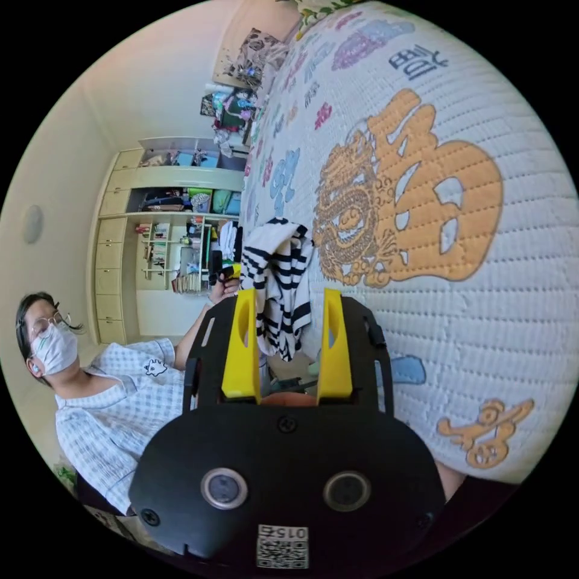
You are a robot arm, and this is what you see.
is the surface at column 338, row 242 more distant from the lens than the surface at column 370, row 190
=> yep
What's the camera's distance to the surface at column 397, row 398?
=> 3.9 inches
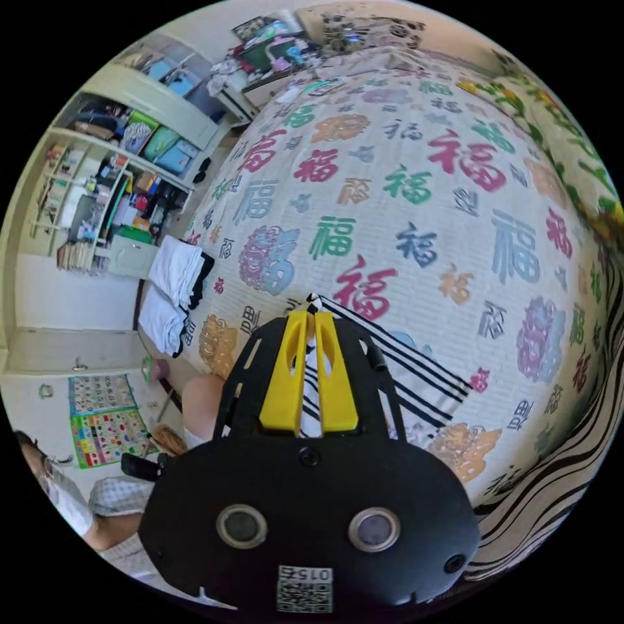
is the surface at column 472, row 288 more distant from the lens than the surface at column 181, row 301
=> nope
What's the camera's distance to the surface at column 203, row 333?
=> 21.5 inches
